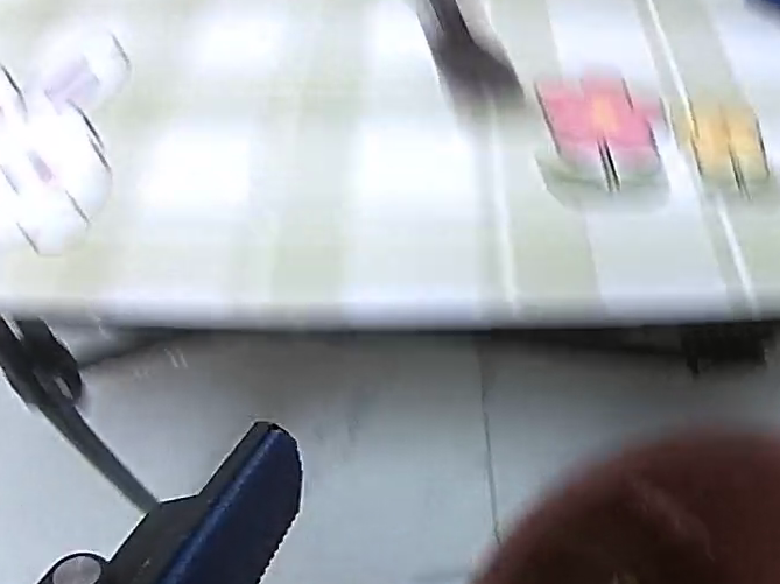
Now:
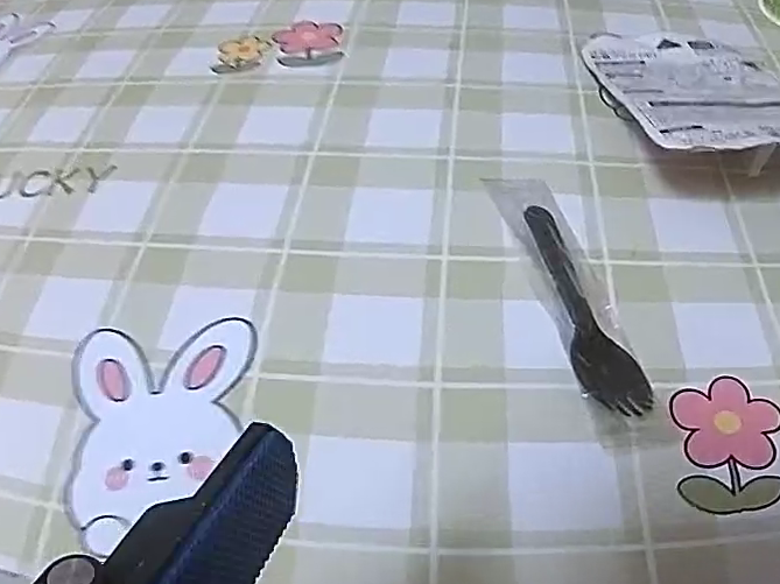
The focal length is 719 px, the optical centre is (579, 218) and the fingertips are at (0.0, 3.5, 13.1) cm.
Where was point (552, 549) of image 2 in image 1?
[394, 221]
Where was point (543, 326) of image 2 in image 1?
[412, 35]
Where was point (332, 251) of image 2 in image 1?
out of view
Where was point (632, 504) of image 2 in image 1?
[487, 180]
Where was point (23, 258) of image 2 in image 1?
out of view
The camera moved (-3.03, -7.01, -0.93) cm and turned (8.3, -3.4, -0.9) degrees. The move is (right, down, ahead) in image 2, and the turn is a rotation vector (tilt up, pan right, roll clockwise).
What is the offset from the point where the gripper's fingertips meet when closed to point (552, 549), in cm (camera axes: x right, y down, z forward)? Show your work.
Match in image 1: (394, 221)
Lens distortion: too large to triangulate
Depth by eye ~ 20.1 cm
Right of the camera ~ -0.8 cm
Down from the camera ~ 10.0 cm
From the fingertips = (right, down, depth) - fingertips = (-0.8, 10.0, 20.1) - (0.0, 3.5, 13.1) = (-0.8, 6.5, 7.0) cm
Between the fingers? no
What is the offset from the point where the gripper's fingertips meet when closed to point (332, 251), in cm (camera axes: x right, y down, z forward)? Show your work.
Match in image 1: out of view, so can't triangulate
Depth by eye ~ 27.6 cm
Right of the camera ~ -9.9 cm
Down from the camera ~ 1.3 cm
From the fingertips = (right, down, depth) - fingertips = (-9.9, 1.3, 27.6) - (0.0, 3.5, 13.1) = (-9.9, -2.2, 14.5) cm
Between the fingers? no
